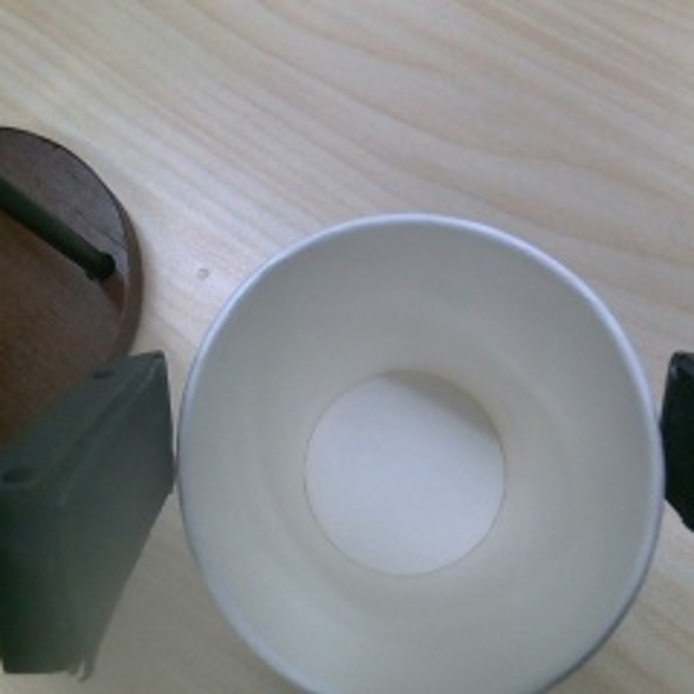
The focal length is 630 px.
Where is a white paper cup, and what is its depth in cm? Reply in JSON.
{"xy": [423, 478], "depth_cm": 16.7}
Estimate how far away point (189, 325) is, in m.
0.182
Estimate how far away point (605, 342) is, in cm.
8.3
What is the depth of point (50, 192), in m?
0.182
